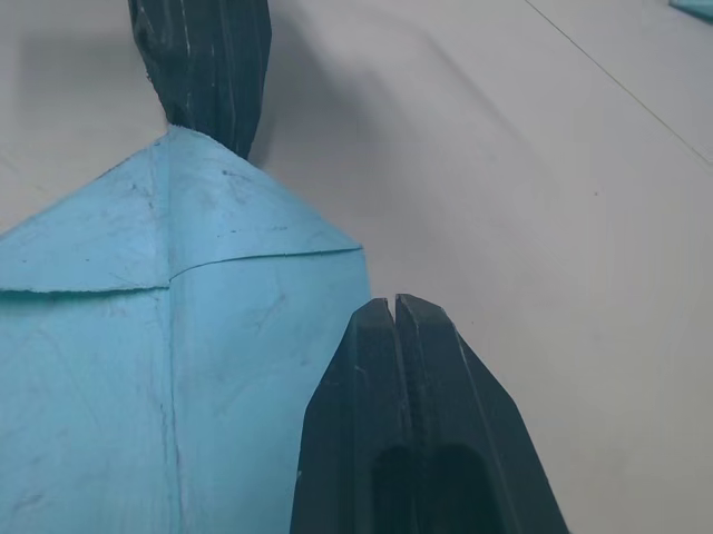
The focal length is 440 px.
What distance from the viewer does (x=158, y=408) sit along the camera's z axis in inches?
3.20

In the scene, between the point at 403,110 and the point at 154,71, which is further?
the point at 403,110

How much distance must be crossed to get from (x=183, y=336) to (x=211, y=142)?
5.3 centimetres

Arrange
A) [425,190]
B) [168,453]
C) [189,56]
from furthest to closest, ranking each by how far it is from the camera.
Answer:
[425,190] → [189,56] → [168,453]

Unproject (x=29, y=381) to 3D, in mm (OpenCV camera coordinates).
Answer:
(-59, 21, 78)

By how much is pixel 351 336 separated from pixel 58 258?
0.218 ft

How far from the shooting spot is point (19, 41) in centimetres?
14.1

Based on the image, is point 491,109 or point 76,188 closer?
point 76,188

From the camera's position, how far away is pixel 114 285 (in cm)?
9.2

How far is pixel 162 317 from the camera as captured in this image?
9.1 centimetres

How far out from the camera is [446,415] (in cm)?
6.1

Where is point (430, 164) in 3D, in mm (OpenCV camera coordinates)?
(29, -39, 170)

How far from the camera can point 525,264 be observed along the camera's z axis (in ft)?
0.50

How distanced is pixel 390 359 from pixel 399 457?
16mm

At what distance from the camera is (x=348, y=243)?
121 mm

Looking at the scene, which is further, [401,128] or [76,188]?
[401,128]

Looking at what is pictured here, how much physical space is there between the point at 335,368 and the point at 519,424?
0.03m

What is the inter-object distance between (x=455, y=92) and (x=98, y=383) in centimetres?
19.4

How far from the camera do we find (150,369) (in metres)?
0.09

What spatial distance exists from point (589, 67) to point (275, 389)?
30.7 cm

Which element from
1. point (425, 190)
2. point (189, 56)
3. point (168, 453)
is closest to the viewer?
point (168, 453)

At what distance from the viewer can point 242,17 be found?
0.11 meters

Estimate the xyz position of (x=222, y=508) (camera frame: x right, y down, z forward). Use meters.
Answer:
(-0.023, 0.041, 0.073)
